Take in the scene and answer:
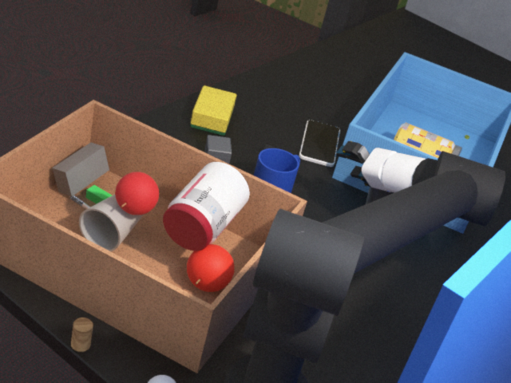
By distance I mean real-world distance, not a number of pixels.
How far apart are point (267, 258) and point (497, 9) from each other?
1.552 metres

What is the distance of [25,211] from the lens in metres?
1.139

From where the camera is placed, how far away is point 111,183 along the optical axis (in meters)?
1.419

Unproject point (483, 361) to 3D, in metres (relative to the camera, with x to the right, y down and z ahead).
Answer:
(0.286, 0.214, 1.055)

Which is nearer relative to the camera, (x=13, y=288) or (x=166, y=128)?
(x=13, y=288)

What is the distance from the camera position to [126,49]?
11.970ft

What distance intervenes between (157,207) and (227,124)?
1.011 ft

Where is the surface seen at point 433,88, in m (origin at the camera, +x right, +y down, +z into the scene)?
(0.383, -0.221, 1.815)

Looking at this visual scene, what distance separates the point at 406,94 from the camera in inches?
72.72

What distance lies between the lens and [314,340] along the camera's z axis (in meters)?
0.979

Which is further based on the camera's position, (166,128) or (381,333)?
(166,128)

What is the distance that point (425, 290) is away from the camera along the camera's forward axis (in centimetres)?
137.4

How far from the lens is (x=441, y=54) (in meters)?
2.137

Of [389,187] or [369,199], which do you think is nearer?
[389,187]

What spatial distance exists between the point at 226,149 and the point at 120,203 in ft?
1.068

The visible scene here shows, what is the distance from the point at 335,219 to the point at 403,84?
976 millimetres

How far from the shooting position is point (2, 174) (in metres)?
1.232
